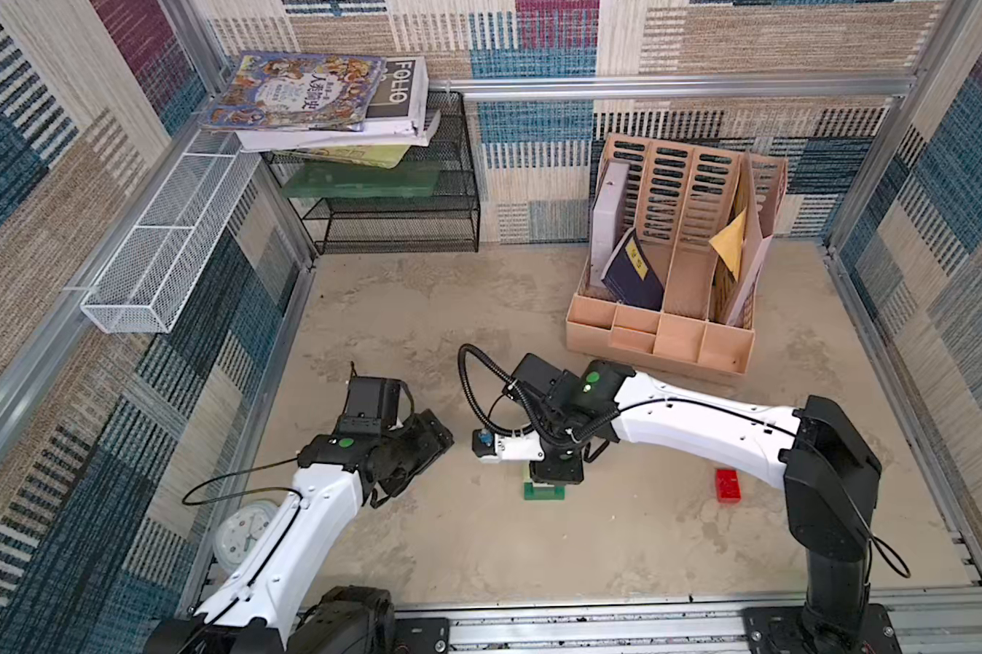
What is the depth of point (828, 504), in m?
0.456
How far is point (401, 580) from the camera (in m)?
0.808
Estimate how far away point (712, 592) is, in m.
0.803
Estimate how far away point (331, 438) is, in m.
0.614
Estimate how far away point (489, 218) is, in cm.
121.6
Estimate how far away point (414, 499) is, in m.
0.883
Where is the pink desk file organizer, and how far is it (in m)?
(681, 237), 1.180 m
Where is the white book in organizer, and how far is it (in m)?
(608, 208), 0.992 m
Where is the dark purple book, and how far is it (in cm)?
(630, 274), 104.3 cm
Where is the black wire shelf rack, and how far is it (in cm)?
(426, 196), 95.2 cm
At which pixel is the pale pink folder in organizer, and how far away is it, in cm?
(740, 313), 95.2 cm
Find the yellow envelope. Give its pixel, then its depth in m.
(728, 244), 0.880 m
